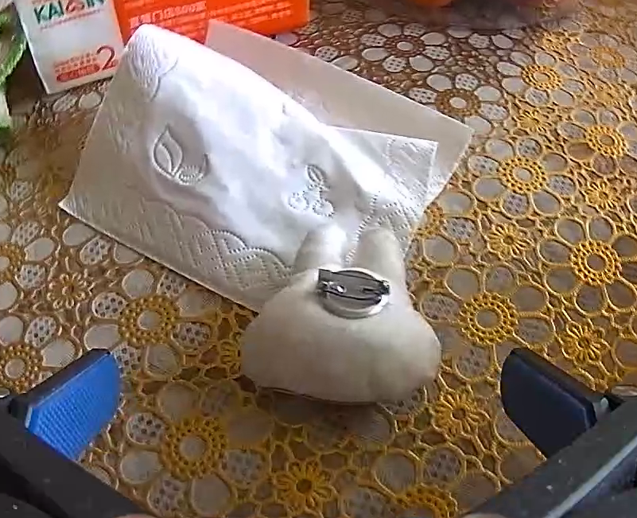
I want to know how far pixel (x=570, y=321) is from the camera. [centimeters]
about 18.3 centimeters
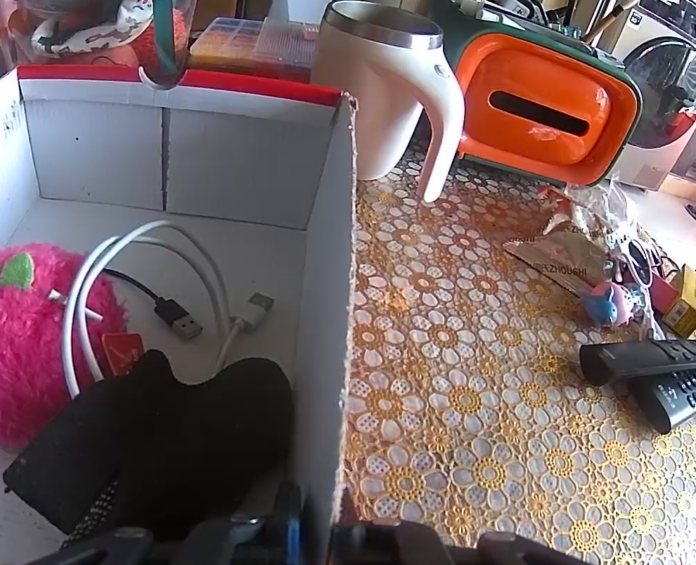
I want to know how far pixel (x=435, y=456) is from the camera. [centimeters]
about 26.3 centimeters
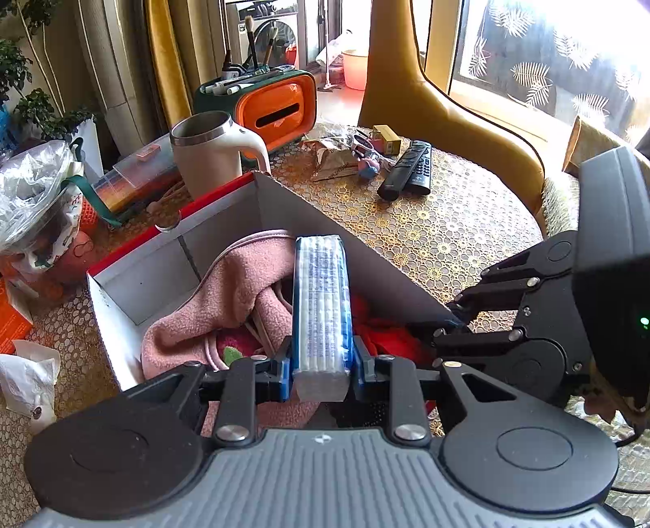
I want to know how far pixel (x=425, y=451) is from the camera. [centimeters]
about 5.3 centimeters
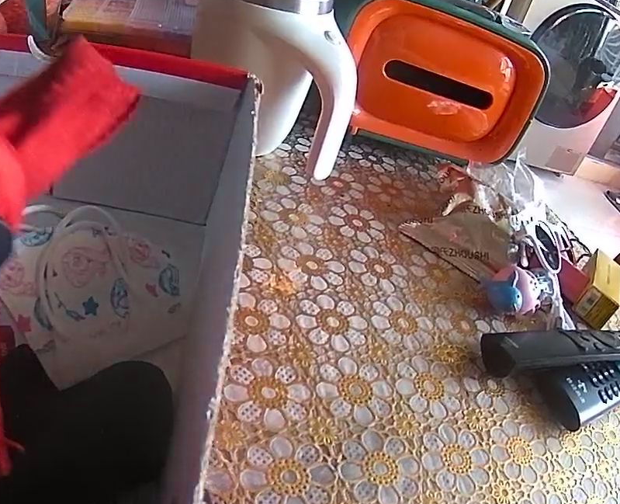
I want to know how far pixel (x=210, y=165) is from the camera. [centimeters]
about 32.5 centimeters
